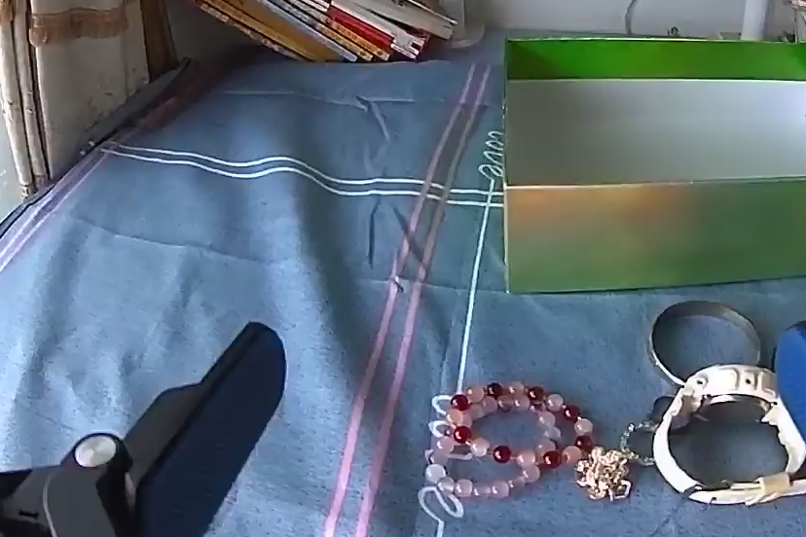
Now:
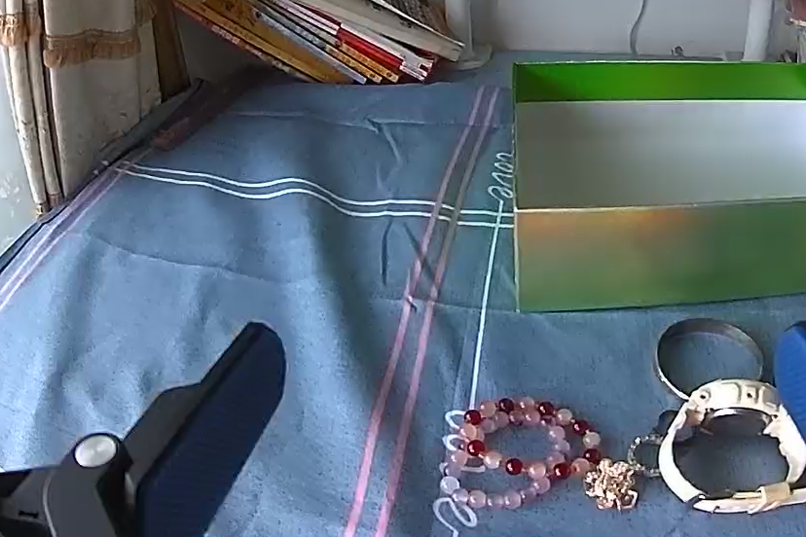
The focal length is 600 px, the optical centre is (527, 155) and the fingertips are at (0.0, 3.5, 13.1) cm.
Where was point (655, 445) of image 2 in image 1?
[649, 433]
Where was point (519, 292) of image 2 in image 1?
[508, 272]
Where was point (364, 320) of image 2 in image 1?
[349, 302]
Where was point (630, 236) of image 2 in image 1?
[623, 215]
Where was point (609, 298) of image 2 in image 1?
[602, 279]
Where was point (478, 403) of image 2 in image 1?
[466, 387]
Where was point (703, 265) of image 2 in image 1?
[699, 246]
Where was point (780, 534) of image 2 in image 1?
[777, 527]
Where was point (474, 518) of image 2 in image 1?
[460, 508]
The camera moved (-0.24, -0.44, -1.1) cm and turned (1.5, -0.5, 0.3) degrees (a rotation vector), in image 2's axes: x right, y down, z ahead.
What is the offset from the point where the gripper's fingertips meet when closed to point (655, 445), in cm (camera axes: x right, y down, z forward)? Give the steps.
Match in image 1: (649, 433)
Lens distortion: too large to triangulate
Estimated depth ≈ 25.6 cm
Right of the camera ≈ 6.1 cm
Down from the camera ≈ 13.8 cm
Offset = (right, down, depth) − fingertips = (6.1, 13.8, 25.6) − (0.0, 3.5, 13.1) = (6.1, 10.3, 12.5) cm
Is that point where the fingertips would close? no
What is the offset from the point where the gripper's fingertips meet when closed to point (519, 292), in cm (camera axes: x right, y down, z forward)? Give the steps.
Match in image 1: (508, 272)
Lens distortion: small
With the camera's turn undone = (508, 272) rotated by (-1.5, 0.5, -0.3) degrees = (514, 288)
Shift in x = 514 − 519 = -5 px, too small to triangulate
Estimated depth ≈ 32.8 cm
Right of the camera = (x − centre x) × depth / focal length = (519 − 527) × 32.8 / 600 = -0.4 cm
Down from the camera = (y − centre y) × depth / focal length = (292 − 155) × 32.8 / 600 = 7.5 cm
Offset = (right, down, depth) − fingertips = (-0.4, 7.5, 32.8) − (0.0, 3.5, 13.1) = (-0.4, 4.0, 19.7) cm
Is that point where the fingertips would close? no
